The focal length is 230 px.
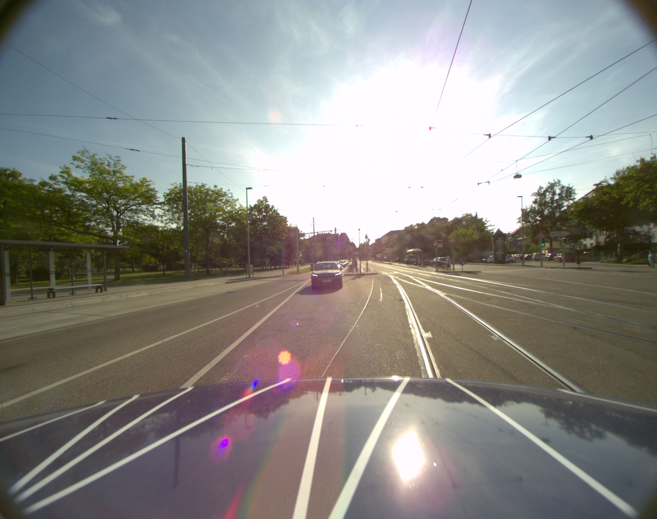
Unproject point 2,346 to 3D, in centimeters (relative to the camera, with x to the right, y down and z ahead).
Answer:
(-757, 194, 534)

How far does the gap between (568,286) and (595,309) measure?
5435 millimetres

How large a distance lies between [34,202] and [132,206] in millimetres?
6996

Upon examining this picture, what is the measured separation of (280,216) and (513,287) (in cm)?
3376

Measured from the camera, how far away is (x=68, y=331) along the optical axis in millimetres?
6370

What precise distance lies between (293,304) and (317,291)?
142 inches

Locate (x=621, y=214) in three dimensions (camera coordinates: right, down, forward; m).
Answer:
(34.09, -5.61, 26.91)

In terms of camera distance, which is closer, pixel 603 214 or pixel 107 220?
pixel 107 220

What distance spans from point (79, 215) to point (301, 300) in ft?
78.7

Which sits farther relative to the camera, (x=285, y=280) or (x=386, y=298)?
(x=285, y=280)

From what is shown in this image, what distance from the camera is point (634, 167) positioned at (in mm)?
19750

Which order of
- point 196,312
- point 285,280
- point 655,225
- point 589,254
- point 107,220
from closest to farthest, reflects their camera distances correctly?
point 196,312
point 285,280
point 107,220
point 655,225
point 589,254

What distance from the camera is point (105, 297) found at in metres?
11.2

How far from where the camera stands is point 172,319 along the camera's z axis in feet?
24.5

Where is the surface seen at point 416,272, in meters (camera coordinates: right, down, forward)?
(8.70, 1.01, 23.23)

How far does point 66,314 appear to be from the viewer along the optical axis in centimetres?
836

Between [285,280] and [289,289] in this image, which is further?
[285,280]

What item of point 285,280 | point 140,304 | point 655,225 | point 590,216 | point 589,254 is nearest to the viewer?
point 140,304

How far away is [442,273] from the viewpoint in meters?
20.2

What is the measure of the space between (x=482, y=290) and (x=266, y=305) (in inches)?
374

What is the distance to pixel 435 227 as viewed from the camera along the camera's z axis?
6531 cm

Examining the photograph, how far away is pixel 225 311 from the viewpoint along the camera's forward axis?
8.35 metres

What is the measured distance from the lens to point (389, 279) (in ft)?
56.5
